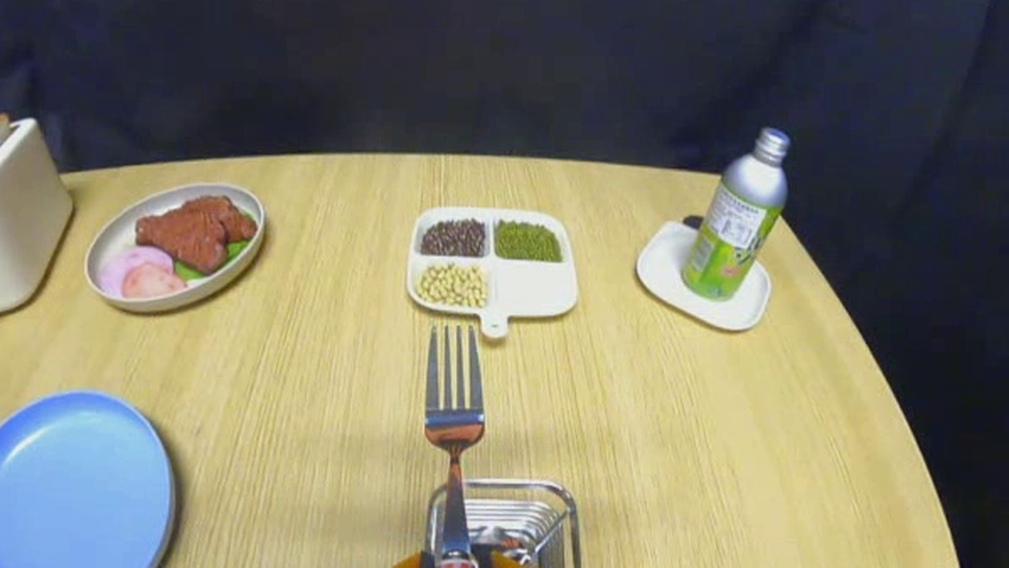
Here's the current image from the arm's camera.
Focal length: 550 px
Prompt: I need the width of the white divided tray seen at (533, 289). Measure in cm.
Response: About 15.7 cm

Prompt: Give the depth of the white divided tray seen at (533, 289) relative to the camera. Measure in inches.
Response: About 19.4 in

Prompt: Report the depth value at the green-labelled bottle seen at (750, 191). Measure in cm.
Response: About 39.3 cm

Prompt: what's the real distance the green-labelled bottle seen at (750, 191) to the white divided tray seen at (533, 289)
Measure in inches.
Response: About 8.5 in

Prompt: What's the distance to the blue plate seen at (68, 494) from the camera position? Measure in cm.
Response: About 32.4 cm

